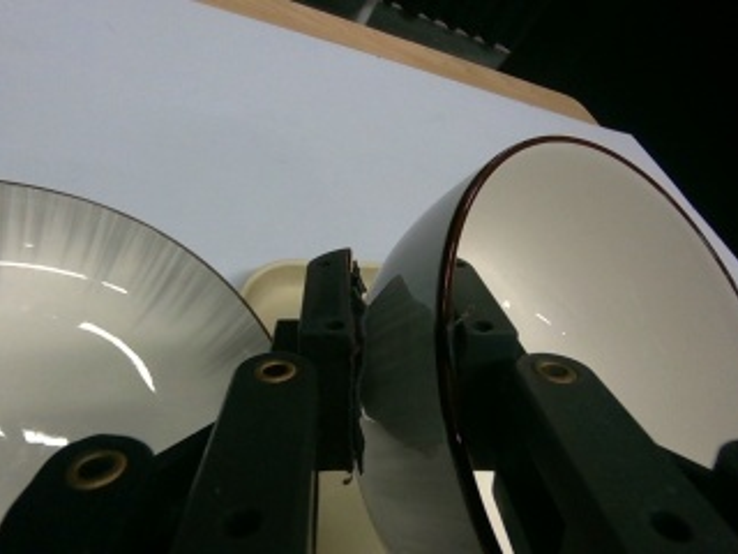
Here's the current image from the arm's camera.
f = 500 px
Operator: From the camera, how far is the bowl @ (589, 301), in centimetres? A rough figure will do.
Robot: Looks like 18 cm.
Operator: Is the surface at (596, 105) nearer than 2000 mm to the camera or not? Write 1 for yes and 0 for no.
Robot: 1
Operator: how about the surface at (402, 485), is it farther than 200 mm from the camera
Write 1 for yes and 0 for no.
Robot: 0
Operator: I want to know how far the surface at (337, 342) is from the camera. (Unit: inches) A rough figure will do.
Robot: 3 in, roughly.
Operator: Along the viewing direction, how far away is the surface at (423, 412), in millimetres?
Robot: I'd say 80 mm.
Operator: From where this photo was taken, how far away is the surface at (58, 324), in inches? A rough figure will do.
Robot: That's 6 in.
